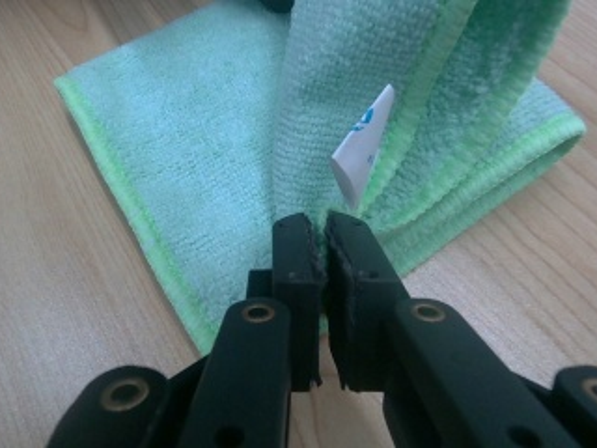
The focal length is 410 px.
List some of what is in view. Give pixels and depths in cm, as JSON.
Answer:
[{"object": "cloth", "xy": [194, 122], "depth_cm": 14.3}, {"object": "white label", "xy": [362, 142], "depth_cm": 9.7}]

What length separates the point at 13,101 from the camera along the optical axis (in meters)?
0.159

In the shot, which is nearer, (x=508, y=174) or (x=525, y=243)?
(x=508, y=174)

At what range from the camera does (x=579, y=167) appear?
0.132 metres

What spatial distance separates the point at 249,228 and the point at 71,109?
0.090 m

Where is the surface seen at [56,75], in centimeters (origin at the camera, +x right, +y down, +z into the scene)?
(-10.1, -6.2, 16.3)

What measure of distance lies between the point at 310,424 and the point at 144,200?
85 mm

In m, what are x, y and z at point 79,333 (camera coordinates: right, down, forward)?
(-0.066, 0.033, 0.119)

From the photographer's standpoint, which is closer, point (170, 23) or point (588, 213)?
point (588, 213)

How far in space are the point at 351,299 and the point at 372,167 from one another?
1.54 inches

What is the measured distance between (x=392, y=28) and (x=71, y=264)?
11.6cm

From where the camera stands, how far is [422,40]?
0.292 ft

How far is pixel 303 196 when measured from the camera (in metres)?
0.107

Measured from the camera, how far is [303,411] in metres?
0.107

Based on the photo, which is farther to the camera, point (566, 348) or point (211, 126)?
point (211, 126)

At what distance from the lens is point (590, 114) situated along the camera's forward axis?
0.459 ft

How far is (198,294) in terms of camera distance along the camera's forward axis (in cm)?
11.1

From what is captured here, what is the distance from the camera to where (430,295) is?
0.118 meters
